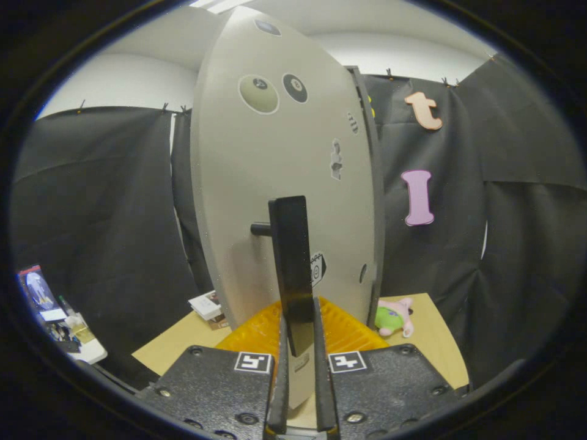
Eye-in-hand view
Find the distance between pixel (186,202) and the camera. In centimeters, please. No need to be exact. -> 99 cm or so.
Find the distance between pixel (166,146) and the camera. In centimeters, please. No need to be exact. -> 91 cm or so.
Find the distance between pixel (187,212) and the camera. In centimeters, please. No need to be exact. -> 99 cm or so.
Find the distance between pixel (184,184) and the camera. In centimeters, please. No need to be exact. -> 98 cm or so.
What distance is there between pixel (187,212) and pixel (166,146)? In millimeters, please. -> Estimated: 492 mm.
